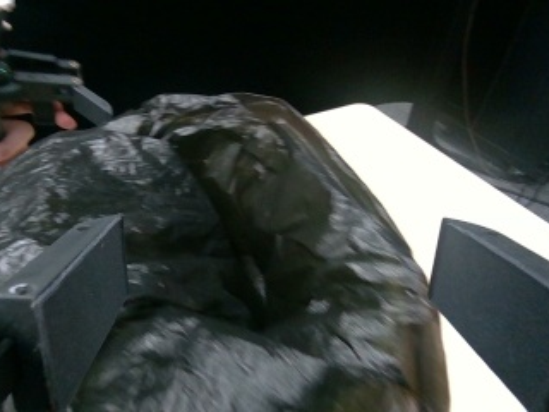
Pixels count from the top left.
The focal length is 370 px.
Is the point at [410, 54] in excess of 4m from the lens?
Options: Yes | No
No
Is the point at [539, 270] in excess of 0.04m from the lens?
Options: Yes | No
Yes
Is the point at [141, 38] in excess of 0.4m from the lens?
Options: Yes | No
Yes
